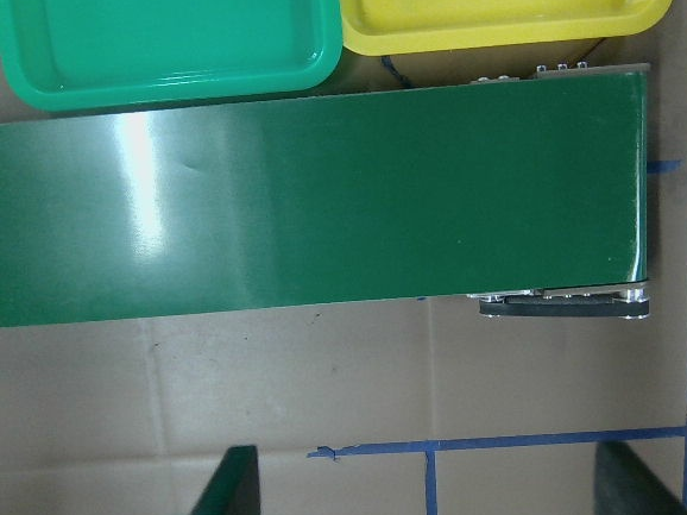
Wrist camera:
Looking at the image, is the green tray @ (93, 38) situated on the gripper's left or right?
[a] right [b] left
b
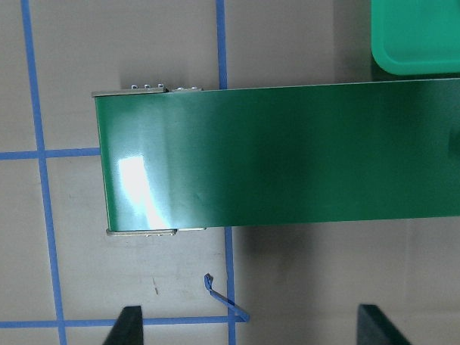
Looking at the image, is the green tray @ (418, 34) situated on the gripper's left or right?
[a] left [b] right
b
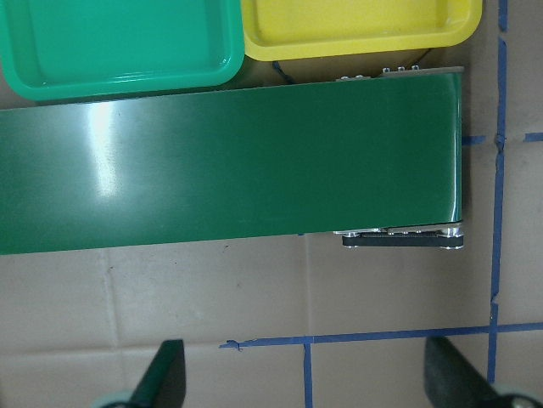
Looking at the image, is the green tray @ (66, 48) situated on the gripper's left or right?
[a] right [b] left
b
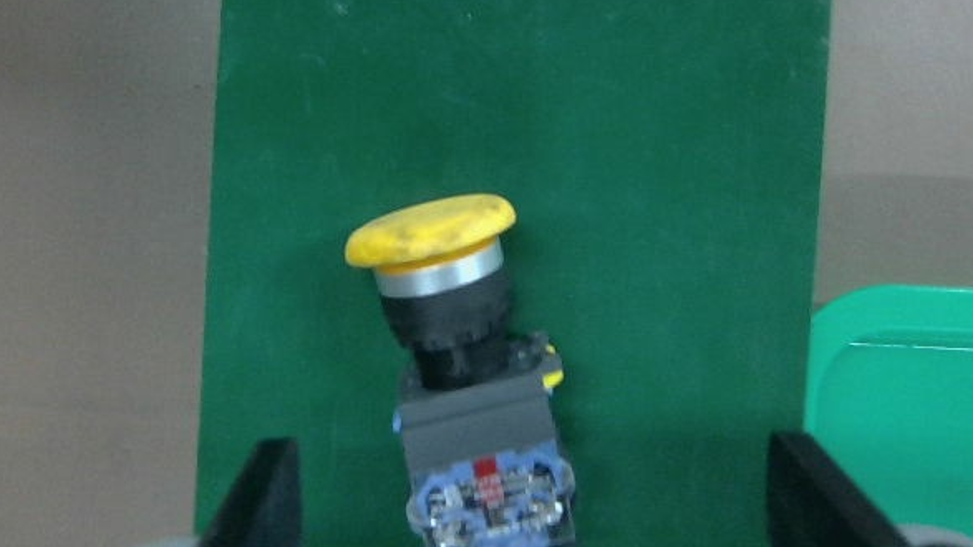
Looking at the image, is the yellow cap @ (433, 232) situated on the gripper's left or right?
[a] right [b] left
b
